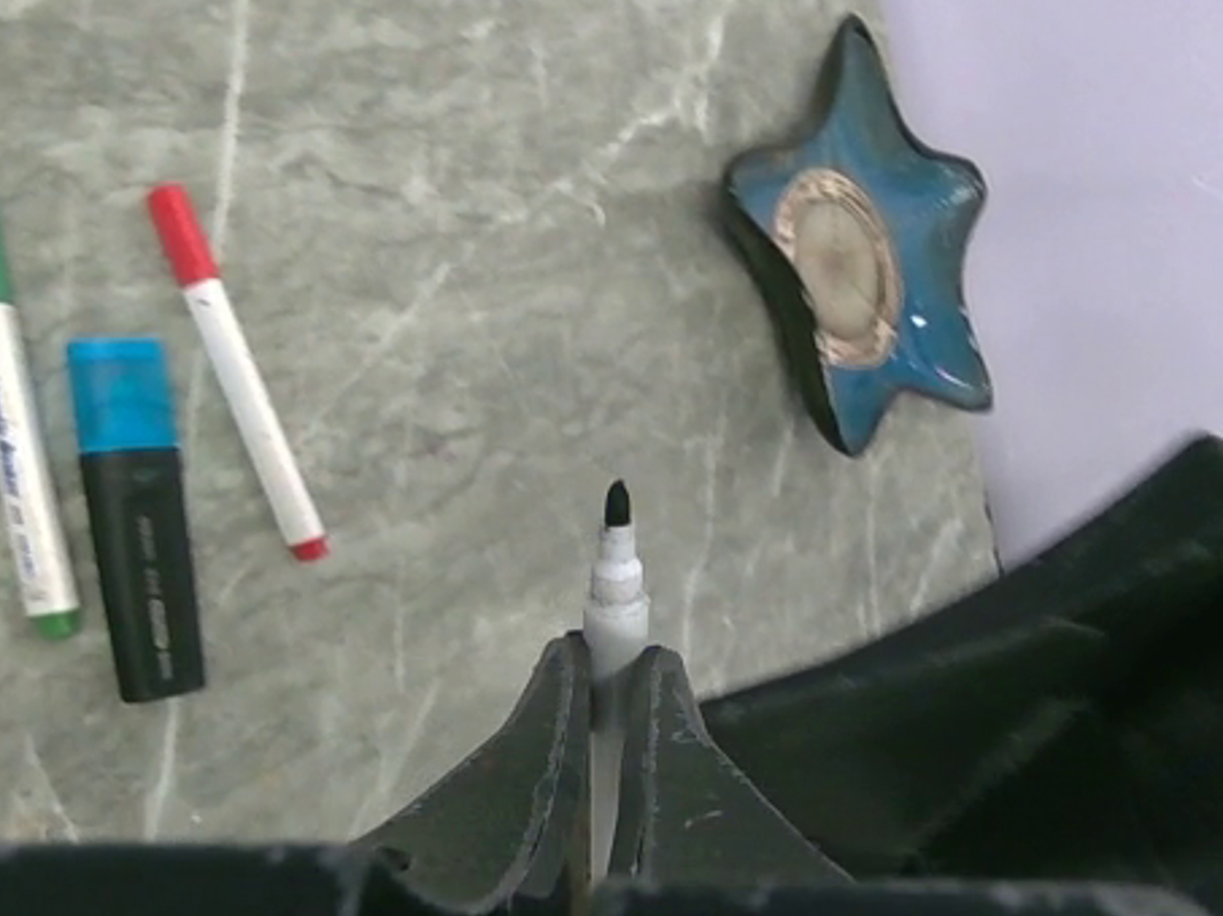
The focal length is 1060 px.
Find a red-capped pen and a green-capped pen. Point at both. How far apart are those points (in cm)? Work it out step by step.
Red-capped pen: at (244, 387), depth ≈ 33.4 cm
Green-capped pen: at (12, 430), depth ≈ 28.9 cm
Gap in the image plane ≈ 5.0 cm
Depth gap = 33.4 - 28.9 = 4.5 cm
Total distance = sqrt(gap in the image plane^2 + depth gap^2) = sqrt(5.0^2 + 4.5^2) = 6.7 cm
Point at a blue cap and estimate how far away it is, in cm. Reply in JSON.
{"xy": [122, 395], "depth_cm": 30.1}
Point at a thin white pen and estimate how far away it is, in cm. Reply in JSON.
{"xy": [614, 598], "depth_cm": 14.1}
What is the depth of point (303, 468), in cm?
35.4
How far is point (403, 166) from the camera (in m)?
0.388
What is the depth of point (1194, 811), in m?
0.168
